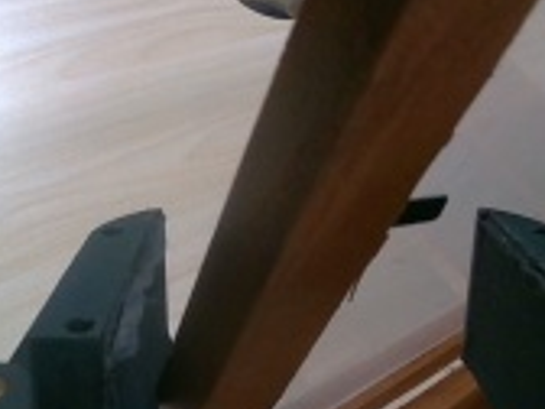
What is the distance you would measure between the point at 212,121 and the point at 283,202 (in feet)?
0.881

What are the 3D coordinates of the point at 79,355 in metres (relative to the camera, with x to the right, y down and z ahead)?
(-0.020, 0.016, 0.072)

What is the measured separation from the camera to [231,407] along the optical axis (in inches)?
3.41

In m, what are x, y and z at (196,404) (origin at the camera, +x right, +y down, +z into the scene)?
(-0.009, 0.024, 0.083)

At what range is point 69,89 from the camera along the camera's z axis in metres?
0.312

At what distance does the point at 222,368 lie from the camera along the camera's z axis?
7.7 cm

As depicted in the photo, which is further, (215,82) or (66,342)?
(215,82)

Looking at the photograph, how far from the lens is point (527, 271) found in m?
0.087

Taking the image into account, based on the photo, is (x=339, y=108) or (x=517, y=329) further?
(x=517, y=329)

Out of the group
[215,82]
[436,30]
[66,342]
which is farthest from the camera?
[215,82]

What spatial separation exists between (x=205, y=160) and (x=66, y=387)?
23.7cm

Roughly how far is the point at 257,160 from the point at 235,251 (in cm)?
1.1

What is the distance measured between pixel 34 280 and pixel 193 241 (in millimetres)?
62

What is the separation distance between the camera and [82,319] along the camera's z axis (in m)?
0.075

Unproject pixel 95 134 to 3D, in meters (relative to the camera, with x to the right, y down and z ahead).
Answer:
(-0.075, -0.029, 0.297)

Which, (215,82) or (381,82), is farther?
(215,82)

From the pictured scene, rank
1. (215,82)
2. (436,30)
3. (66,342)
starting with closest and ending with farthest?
(436,30), (66,342), (215,82)

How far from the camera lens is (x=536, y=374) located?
83mm

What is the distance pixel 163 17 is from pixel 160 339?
0.309 metres

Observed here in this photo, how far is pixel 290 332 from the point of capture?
0.257 feet

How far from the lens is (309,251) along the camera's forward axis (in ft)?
0.218

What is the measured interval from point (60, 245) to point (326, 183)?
208 mm

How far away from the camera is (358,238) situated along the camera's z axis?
6.9 cm
